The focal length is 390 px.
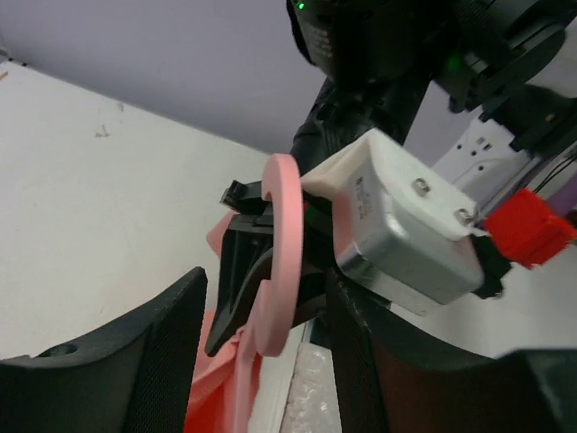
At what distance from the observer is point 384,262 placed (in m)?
0.120

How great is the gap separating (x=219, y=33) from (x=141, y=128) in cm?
22.9

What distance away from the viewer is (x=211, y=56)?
2.337ft

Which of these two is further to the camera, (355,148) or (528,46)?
(528,46)

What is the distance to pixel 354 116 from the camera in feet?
0.657

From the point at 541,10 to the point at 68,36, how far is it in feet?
2.678

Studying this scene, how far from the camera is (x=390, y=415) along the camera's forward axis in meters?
0.031

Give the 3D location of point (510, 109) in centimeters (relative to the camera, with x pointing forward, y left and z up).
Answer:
(41.5, -23.5, 11.3)

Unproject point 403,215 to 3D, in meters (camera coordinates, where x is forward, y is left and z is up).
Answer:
(0.116, -0.034, 0.000)

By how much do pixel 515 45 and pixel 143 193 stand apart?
1.896 ft

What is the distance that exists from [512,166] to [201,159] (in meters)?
0.512

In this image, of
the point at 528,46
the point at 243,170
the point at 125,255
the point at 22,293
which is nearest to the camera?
the point at 528,46

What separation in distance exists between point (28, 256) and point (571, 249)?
1020 millimetres

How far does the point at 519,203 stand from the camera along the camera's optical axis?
0.422ft

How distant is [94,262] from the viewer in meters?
0.557

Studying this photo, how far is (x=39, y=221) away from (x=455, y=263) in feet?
2.043

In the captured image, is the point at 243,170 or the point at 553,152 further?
the point at 243,170

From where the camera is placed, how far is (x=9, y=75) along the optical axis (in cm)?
74.4

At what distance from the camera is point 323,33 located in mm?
192

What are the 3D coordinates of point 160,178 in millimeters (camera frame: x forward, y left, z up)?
(682, 225, 66)

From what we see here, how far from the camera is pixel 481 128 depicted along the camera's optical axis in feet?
1.506

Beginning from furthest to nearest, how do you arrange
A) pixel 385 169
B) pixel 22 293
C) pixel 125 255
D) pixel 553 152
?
pixel 125 255 → pixel 22 293 → pixel 553 152 → pixel 385 169
